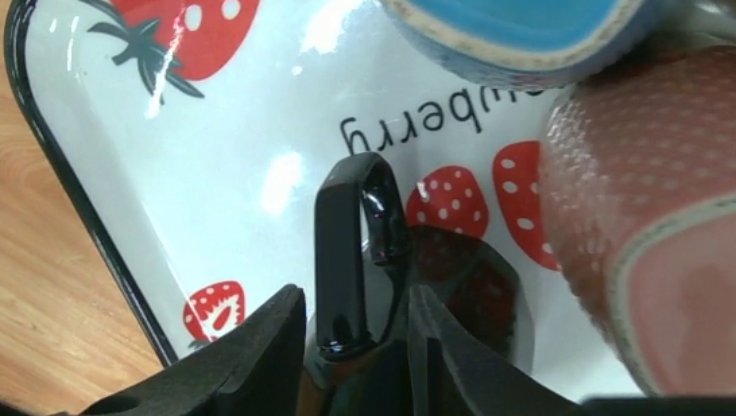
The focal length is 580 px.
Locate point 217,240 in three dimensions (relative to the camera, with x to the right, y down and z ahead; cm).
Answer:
(-6.7, 1.4, 25.9)

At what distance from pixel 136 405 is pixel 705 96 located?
12.3 centimetres

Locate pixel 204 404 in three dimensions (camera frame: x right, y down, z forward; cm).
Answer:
(-2.0, 2.4, 7.2)

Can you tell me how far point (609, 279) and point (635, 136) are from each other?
1.37 inches

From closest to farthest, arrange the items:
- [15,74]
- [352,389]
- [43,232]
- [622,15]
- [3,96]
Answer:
1. [622,15]
2. [352,389]
3. [15,74]
4. [3,96]
5. [43,232]

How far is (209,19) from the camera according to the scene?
0.22 metres

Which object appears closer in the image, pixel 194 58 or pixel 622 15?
pixel 622 15

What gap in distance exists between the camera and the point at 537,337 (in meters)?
0.23

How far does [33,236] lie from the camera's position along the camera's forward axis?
0.29 meters

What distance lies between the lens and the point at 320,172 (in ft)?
0.77

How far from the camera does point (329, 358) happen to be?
158 mm

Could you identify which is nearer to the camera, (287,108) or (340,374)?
(340,374)

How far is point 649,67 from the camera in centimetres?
14.5

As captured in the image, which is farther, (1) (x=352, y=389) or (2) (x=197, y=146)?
(2) (x=197, y=146)

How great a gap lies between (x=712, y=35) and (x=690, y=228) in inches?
4.14

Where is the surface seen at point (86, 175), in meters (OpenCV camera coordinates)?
(-0.123, -0.014, 0.255)

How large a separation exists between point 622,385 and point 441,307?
0.479 feet

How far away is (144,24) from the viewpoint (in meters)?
0.23

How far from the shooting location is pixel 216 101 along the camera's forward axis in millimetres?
235

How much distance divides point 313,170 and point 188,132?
5.6cm

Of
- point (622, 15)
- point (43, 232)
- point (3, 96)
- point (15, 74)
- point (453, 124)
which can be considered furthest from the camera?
point (43, 232)

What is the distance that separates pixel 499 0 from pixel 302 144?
5.63 inches

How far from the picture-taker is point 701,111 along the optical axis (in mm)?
118
